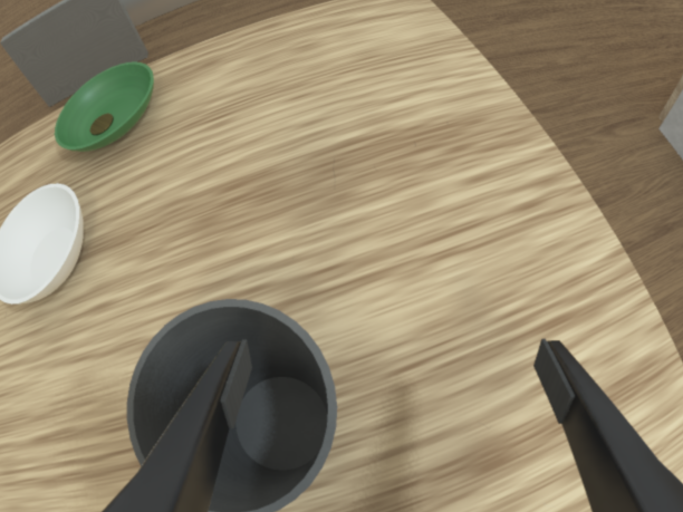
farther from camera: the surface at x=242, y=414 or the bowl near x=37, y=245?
the bowl near x=37, y=245
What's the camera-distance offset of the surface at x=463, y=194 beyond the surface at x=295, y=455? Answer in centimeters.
6.0 cm
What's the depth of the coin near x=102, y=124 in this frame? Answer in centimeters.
33.0 cm
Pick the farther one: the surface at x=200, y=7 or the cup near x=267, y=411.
the surface at x=200, y=7
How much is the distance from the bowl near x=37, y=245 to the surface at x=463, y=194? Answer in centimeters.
32.6 cm
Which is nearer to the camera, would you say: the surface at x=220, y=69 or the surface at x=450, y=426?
the surface at x=450, y=426
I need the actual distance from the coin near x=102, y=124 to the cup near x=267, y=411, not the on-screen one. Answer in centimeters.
29.3 cm
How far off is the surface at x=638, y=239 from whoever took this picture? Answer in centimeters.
91.3 cm
